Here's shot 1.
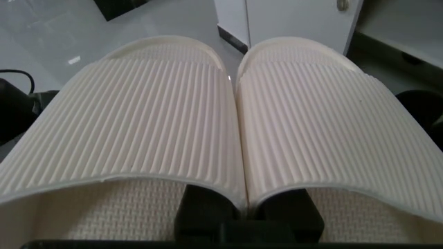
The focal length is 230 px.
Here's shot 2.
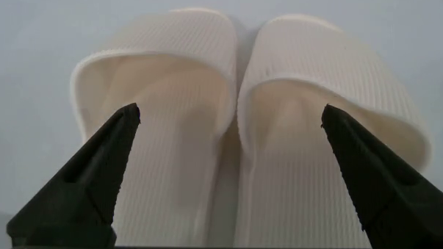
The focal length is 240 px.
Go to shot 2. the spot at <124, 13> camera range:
0.27m
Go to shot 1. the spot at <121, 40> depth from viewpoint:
1.50m
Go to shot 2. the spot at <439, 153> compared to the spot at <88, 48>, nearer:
The spot at <439, 153>
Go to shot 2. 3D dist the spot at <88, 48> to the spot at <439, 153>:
0.33m
